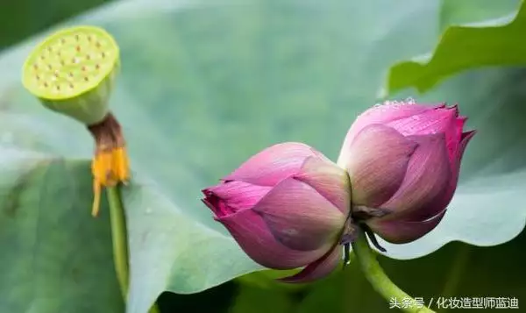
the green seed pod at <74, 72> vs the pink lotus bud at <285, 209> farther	the green seed pod
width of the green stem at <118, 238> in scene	0.01 meters
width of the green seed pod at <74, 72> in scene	0.06 meters
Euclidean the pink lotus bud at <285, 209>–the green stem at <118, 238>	0.24 meters
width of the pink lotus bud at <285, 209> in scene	0.07 meters
